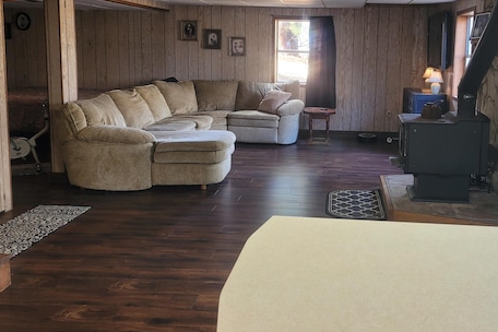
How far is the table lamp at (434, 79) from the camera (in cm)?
683.6
